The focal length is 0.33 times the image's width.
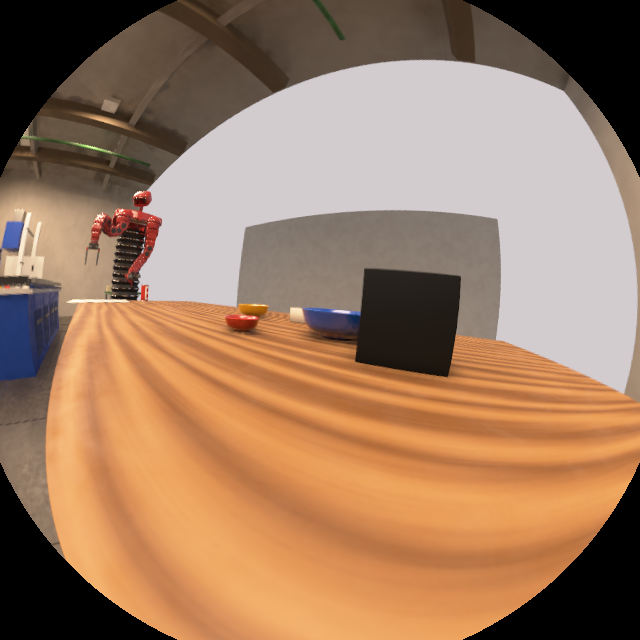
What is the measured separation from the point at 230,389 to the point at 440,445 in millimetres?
162

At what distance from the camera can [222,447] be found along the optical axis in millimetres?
88

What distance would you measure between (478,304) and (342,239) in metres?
5.363

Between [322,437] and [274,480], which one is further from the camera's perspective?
[322,437]

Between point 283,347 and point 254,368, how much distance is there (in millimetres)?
117

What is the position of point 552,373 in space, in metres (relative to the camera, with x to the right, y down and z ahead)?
(0.433, 0.100, 0.209)

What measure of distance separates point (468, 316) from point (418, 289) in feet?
23.488

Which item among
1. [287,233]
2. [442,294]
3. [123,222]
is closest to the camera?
[442,294]

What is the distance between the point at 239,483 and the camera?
67mm

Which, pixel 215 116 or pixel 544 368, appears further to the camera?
pixel 215 116

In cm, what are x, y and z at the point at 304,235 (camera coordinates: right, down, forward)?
(-63.9, -348.2, 821.4)

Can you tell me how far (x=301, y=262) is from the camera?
8.318m

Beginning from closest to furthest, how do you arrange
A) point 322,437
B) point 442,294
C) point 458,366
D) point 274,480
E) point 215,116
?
1. point 274,480
2. point 322,437
3. point 442,294
4. point 458,366
5. point 215,116

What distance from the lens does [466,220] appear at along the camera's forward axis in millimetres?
5425

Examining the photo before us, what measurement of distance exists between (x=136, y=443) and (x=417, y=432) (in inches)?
6.64

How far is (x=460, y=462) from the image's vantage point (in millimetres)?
80

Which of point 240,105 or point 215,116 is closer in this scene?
point 240,105

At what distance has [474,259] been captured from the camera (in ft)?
17.864

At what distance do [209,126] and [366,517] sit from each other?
17.448ft

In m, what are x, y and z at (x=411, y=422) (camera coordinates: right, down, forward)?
(0.066, 0.074, 0.130)

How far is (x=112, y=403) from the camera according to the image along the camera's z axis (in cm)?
8.8

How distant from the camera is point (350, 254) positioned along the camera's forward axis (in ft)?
24.254

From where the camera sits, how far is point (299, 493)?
67mm
